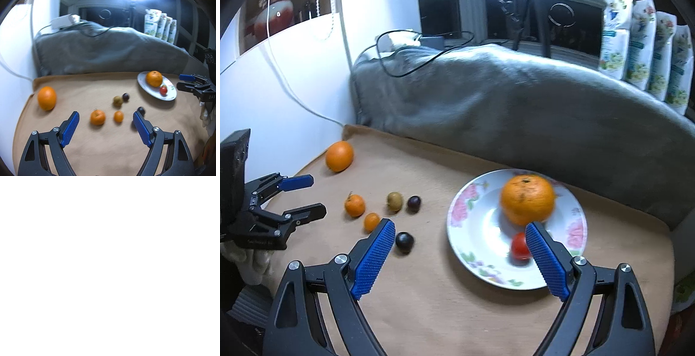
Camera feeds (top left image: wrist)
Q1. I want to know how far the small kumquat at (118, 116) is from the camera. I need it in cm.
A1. About 19.2 centimeters.

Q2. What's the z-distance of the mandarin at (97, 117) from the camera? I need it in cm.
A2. The mandarin at (97, 117) sits about 17.9 centimeters away.

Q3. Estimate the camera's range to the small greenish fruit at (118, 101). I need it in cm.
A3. About 22.4 centimeters.

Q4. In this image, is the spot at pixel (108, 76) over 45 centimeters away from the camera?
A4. no

